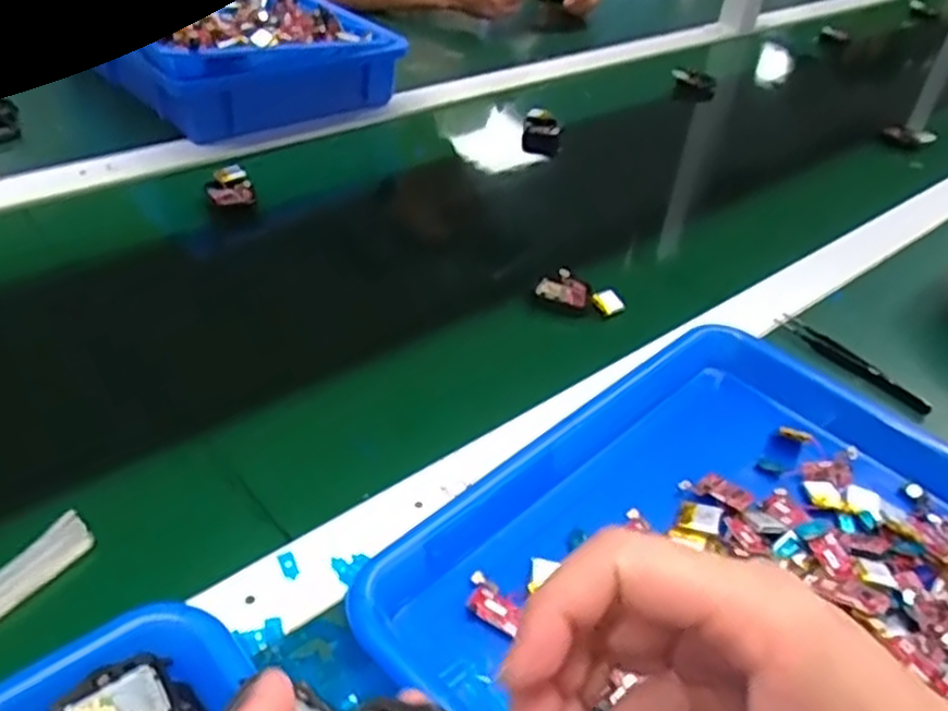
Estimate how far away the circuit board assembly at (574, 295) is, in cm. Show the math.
Endpoints: (541, 278), (624, 311)
Real size ≈ 6.7 cm
Apparent size = √((624 − 541)² + (311 − 278)²) = 89 px
Focal length ≈ 790 px
Distance = focal length × real size / apparent size = 790 × 6.7 / 89 = 59.5 cm
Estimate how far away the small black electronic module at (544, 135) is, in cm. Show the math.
Endpoints: (541, 108), (541, 155)
Real size ≈ 4.9 cm
Apparent size = 155 − 108 = 47 px
Distance = focal length × real size / apparent size = 790 × 4.9 / 47 = 82.4 cm
